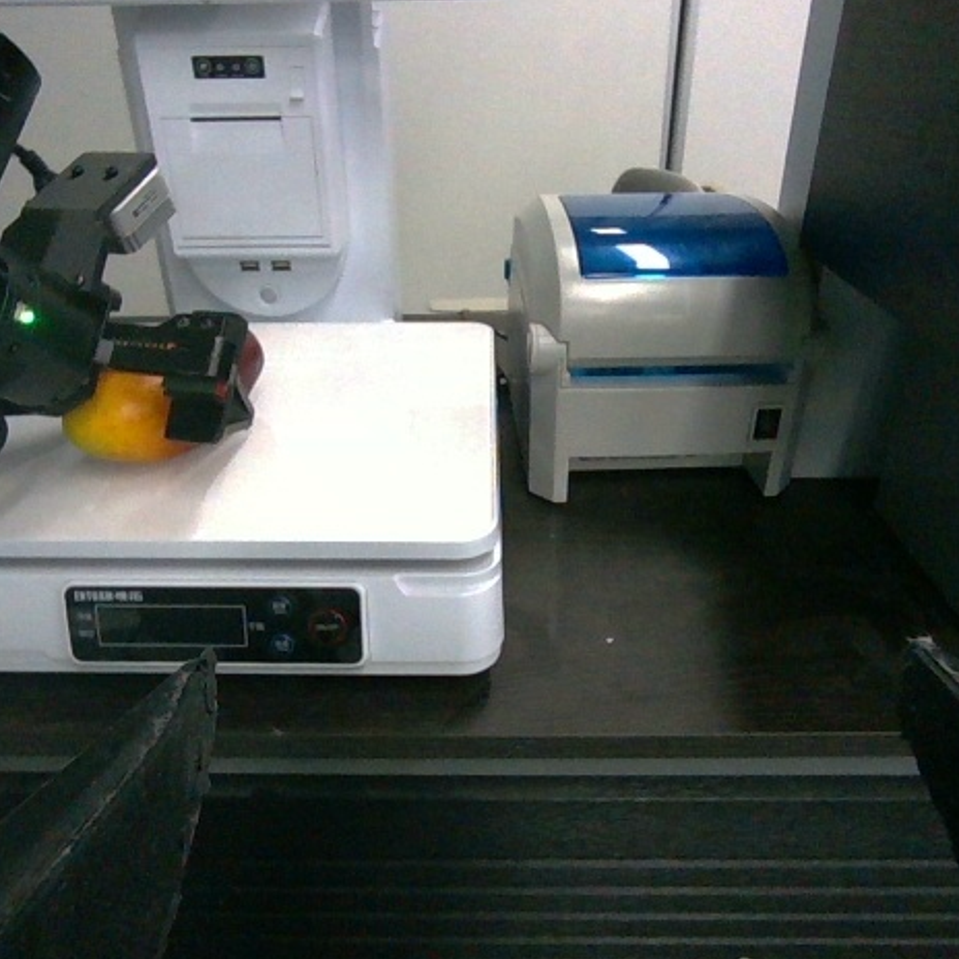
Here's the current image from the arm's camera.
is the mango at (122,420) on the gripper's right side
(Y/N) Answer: N
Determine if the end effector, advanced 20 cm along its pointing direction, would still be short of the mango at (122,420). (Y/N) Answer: Y
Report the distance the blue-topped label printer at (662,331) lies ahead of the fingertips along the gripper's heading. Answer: 405 mm
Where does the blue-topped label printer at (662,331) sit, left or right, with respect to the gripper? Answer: right
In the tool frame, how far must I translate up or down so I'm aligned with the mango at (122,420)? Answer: 93 mm down
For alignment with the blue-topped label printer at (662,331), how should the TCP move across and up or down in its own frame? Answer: 100 mm to the right / 97 mm down
